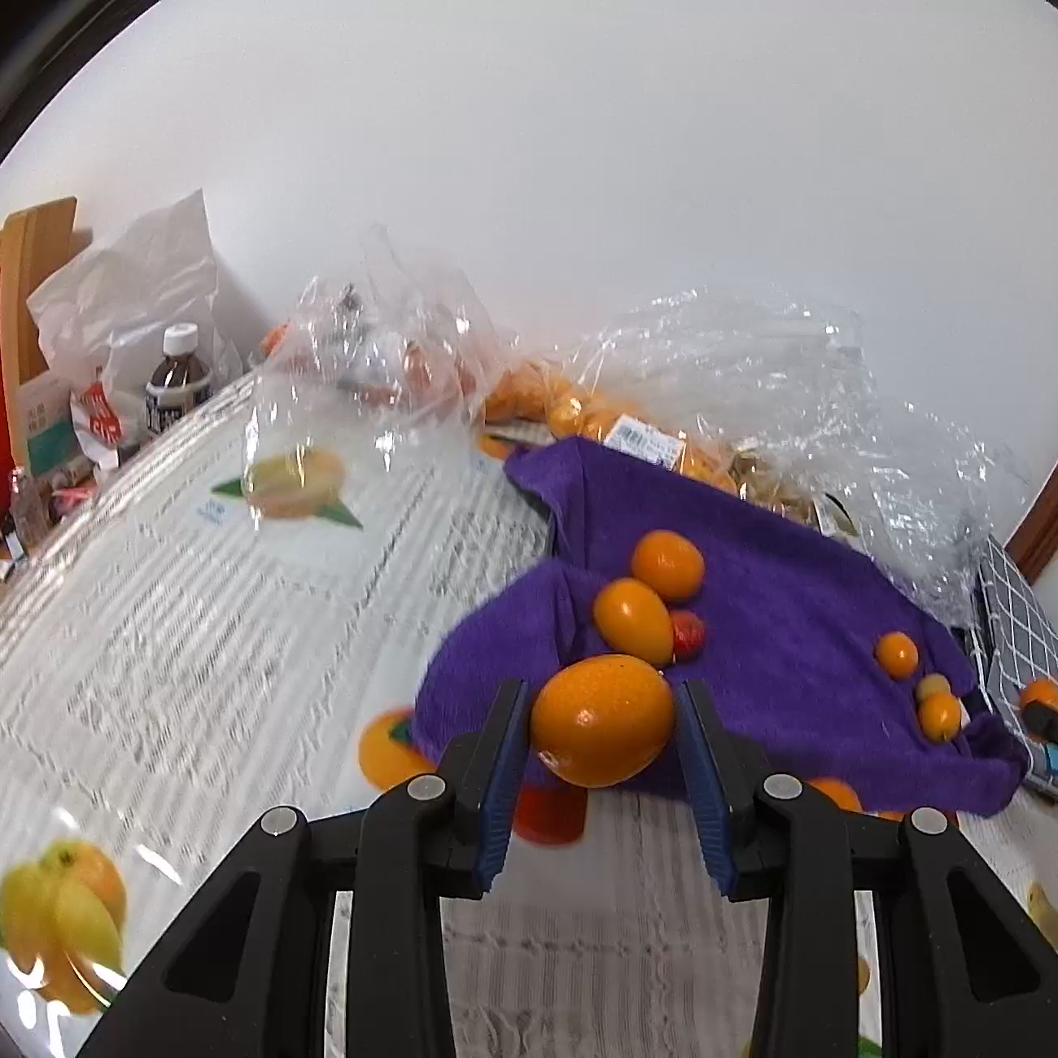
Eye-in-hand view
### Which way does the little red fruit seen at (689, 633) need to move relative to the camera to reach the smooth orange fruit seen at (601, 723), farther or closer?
closer

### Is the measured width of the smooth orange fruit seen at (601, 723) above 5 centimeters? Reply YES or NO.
NO

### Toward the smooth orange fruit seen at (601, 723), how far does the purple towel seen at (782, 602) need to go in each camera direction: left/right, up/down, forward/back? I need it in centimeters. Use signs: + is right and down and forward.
[-12.4, 1.0, -22.0]

